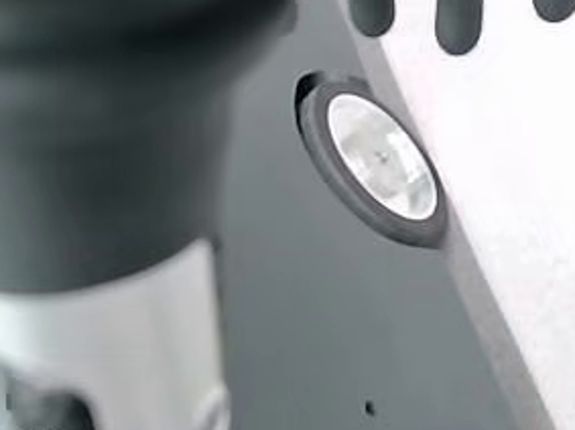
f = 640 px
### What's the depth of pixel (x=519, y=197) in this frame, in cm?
58 cm.

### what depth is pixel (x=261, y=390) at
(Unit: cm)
34 cm.

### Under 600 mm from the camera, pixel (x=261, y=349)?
Yes.

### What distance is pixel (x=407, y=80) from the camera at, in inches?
28 in.

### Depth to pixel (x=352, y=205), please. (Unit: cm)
51 cm.

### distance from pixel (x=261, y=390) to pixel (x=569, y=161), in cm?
37 cm.

